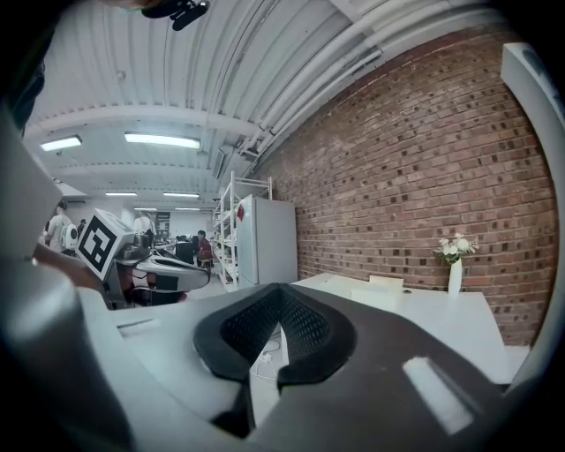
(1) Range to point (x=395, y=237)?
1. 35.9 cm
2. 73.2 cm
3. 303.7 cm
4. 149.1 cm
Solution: 2.
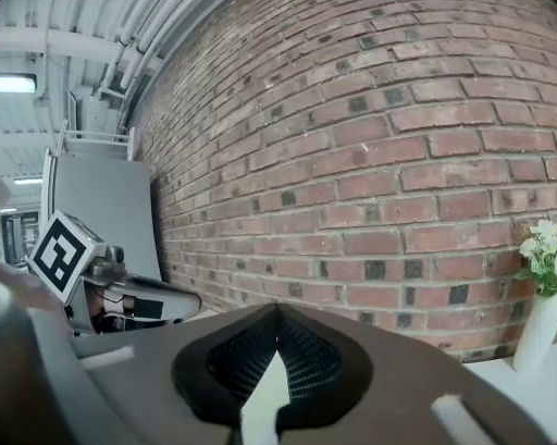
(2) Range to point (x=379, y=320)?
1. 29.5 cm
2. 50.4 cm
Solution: 1.
